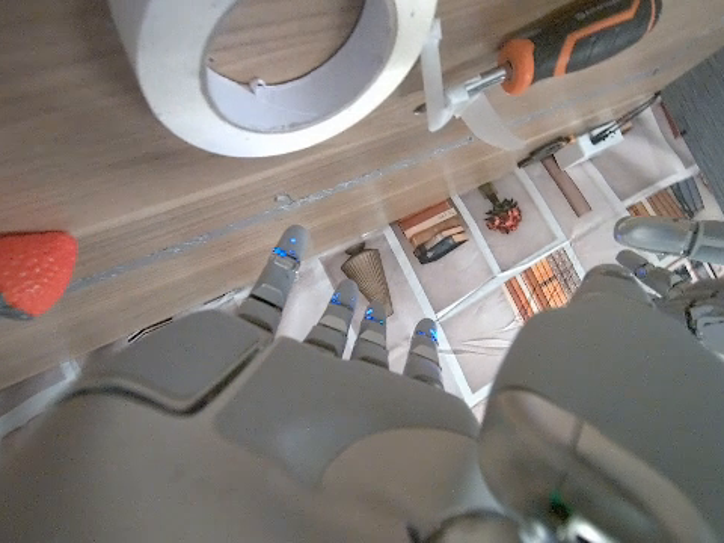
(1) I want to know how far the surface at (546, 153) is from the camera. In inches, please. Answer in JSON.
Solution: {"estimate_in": 22.4}
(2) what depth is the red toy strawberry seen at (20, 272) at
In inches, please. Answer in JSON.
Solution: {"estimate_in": 7.6}
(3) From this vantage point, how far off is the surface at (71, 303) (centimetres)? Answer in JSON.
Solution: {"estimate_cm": 36.8}
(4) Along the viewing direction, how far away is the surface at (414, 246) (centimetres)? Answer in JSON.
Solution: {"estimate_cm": 63.9}
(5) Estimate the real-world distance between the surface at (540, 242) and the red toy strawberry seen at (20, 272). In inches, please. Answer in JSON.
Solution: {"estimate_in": 29.9}
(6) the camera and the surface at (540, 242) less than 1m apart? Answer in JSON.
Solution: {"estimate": true}
